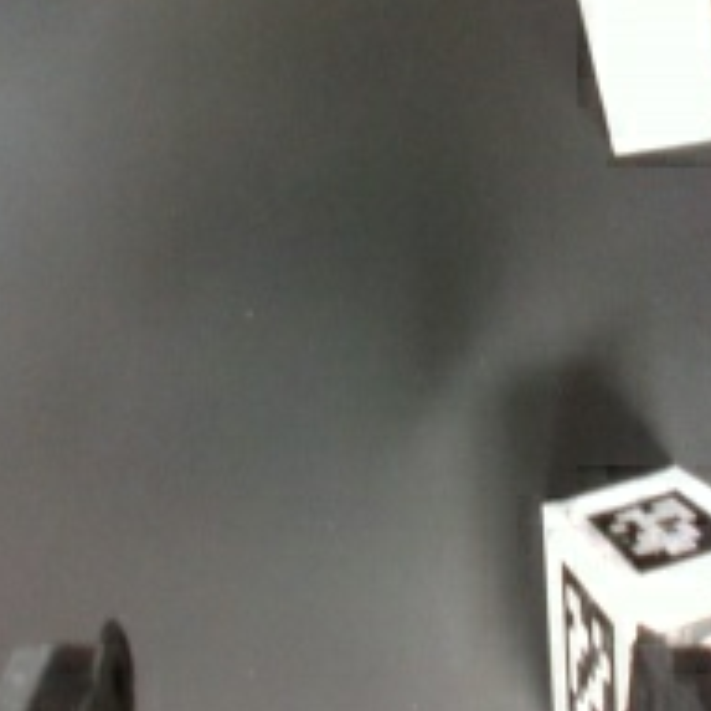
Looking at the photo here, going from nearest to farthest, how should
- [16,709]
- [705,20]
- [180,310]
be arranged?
[16,709]
[705,20]
[180,310]

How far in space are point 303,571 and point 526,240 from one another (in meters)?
0.060

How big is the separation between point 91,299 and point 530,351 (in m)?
0.088

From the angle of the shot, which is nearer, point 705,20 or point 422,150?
point 705,20

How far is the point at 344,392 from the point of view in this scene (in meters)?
0.120

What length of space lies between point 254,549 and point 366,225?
0.044 meters

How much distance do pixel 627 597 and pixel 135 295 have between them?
0.310 ft

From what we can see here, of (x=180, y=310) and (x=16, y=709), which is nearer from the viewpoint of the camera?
(x=16, y=709)

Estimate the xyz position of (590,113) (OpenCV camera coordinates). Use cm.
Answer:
(4.8, -2.8, 12.2)

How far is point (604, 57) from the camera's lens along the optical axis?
0.118m

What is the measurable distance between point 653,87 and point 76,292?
0.356 ft

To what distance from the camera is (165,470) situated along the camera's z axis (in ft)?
0.383

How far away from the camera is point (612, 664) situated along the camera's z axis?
0.338 feet

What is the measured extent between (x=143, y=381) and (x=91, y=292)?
0.014 metres

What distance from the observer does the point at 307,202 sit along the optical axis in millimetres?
116

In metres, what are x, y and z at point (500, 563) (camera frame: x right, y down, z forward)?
(0.031, 0.025, 0.126)

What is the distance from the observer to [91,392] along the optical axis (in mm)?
114

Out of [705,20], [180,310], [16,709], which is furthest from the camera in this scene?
[180,310]

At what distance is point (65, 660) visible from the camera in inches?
2.86

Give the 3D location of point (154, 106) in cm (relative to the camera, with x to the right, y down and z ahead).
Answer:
(-3.8, -2.7, 11.2)

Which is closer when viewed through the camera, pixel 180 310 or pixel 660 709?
pixel 660 709

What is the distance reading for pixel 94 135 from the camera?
0.363 ft

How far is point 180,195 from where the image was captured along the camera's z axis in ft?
0.372
